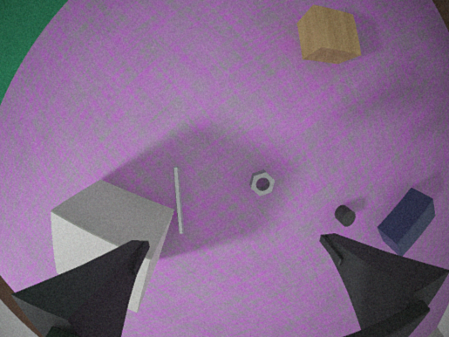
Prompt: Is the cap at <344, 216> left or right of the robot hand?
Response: Right.

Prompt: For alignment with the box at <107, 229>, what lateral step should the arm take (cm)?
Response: 8.7 cm to the left.

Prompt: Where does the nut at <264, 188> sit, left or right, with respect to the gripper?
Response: Right.

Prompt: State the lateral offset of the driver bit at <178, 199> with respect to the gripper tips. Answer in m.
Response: 0.045 m to the left.

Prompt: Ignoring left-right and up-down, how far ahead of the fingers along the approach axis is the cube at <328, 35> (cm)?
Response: 5.2 cm.

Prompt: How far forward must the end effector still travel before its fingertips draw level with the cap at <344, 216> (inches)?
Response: 2.9 in.

